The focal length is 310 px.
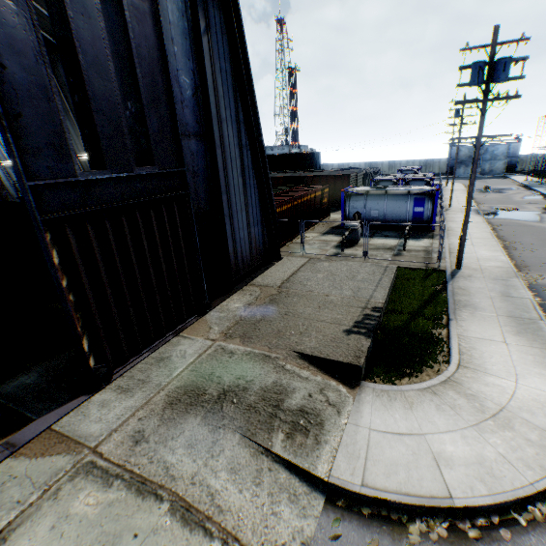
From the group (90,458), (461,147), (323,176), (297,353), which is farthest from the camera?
(461,147)

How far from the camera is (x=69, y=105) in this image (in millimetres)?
17603

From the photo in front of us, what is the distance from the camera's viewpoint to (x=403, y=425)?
6797 mm

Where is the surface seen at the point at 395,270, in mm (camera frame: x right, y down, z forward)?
(5808, -123, 14337)

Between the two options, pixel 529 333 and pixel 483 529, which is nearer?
pixel 483 529

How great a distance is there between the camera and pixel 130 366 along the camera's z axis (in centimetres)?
880

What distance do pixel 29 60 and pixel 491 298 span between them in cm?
1553

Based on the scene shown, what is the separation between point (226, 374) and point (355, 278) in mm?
7711

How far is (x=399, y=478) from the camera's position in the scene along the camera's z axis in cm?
570

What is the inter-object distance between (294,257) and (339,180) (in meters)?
19.8

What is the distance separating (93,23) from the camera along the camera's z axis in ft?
23.7

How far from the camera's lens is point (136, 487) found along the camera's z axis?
5519 mm

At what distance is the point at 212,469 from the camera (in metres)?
5.79

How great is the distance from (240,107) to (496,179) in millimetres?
57106

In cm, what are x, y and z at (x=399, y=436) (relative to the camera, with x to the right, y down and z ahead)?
(276, 355, 655)

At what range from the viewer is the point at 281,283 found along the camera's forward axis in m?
13.7

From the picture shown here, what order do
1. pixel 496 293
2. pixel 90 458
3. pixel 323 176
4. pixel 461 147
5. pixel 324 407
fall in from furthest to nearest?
1. pixel 461 147
2. pixel 323 176
3. pixel 496 293
4. pixel 324 407
5. pixel 90 458

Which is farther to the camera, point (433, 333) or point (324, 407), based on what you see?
point (433, 333)

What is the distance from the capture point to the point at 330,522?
17.4 feet

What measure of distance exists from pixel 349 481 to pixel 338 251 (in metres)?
14.7

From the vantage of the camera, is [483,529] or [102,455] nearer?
[483,529]

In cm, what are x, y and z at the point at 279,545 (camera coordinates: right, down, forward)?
(12, 442, 495)

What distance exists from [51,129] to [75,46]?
6.44ft
